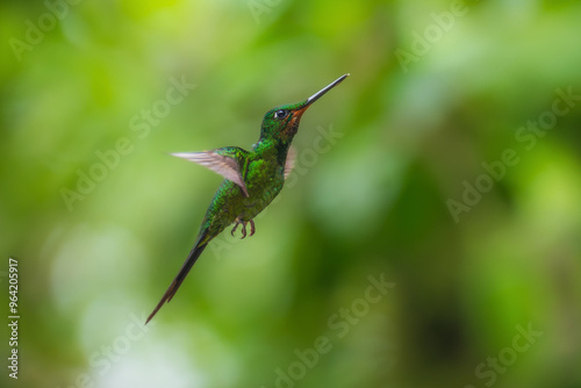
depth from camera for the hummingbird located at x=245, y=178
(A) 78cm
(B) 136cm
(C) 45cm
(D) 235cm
C
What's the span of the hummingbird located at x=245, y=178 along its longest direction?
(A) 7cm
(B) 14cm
B
